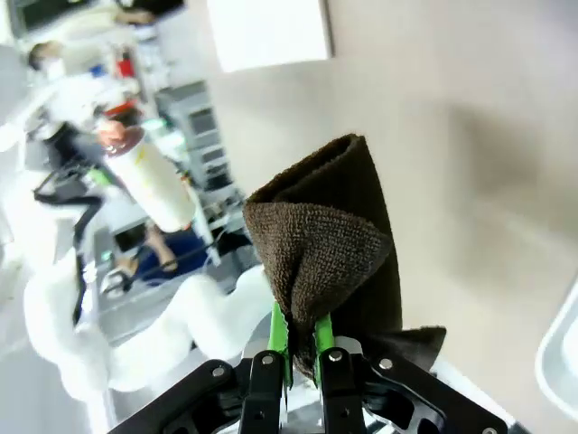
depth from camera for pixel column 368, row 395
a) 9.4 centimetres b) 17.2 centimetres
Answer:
a)
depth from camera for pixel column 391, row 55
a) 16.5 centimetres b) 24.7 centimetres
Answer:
b)
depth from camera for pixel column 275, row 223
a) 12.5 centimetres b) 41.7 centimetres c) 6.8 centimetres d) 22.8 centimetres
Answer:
a)
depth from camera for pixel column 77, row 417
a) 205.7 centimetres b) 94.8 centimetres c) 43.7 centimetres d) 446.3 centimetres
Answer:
a)
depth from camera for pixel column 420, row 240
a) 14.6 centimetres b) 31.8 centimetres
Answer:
b)
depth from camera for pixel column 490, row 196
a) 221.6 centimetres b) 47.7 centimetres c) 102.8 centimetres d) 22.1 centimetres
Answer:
d)
